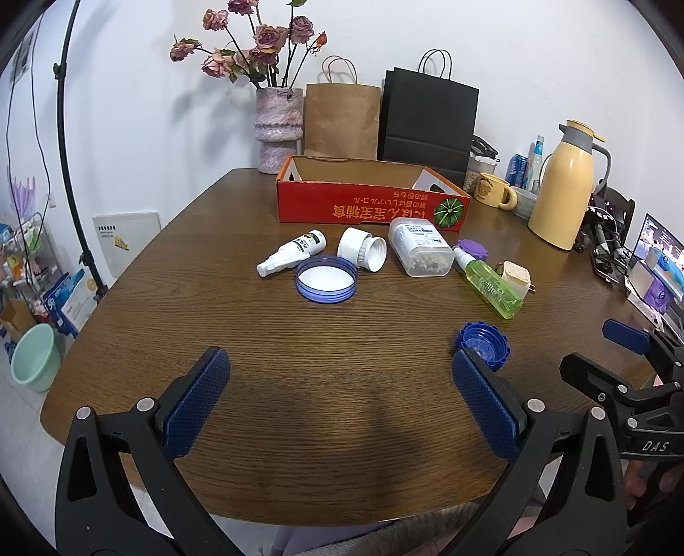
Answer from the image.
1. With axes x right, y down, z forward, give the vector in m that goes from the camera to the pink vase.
[-0.150, -0.365, 0.562]
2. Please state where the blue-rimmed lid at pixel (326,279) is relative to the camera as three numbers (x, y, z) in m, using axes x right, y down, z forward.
[-0.015, 0.008, 0.293]
